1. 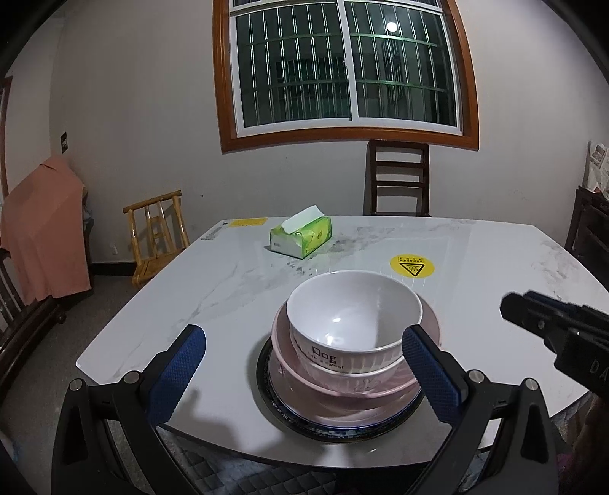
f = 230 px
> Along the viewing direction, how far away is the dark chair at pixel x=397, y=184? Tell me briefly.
Somewhere near 45.5 inches.
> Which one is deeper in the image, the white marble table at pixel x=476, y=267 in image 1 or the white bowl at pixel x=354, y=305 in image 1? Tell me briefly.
The white marble table is more distant.
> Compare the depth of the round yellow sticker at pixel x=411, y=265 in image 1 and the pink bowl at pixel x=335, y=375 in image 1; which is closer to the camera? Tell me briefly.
the pink bowl
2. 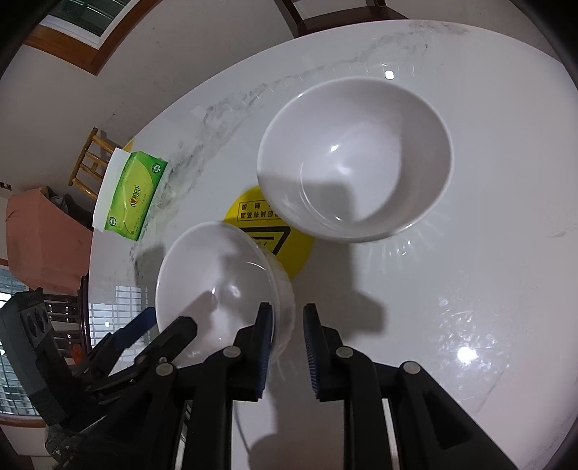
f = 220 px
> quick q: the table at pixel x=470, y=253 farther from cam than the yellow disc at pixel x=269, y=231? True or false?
false
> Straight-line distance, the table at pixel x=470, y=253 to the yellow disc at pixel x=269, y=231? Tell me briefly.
Roughly 6.5 inches in a straight line.
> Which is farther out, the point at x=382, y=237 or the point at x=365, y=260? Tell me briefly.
Probably the point at x=365, y=260.
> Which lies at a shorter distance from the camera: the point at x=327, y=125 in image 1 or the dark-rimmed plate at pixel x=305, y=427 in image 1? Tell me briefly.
The dark-rimmed plate at pixel x=305, y=427 in image 1, I think.
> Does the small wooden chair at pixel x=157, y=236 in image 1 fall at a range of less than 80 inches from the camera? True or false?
true
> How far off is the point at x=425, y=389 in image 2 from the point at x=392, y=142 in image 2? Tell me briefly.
About 6.6 inches, straight-line.
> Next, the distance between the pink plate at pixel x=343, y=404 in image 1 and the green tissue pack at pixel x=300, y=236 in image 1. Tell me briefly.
About 15.2 inches apart.
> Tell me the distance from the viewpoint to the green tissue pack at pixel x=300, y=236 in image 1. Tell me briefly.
The depth is 19.8 inches.
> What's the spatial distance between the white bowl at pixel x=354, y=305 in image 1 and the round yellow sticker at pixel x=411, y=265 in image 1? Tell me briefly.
I'd say 11.2 inches.
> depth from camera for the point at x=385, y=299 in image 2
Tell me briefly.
The camera is 5.6 inches from the point at x=385, y=299 in image 2.
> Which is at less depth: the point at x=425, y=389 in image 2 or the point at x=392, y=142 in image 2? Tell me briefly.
The point at x=425, y=389 in image 2 is nearer the lens.
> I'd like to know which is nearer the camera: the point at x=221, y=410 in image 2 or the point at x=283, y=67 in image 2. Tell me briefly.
That's the point at x=221, y=410 in image 2.
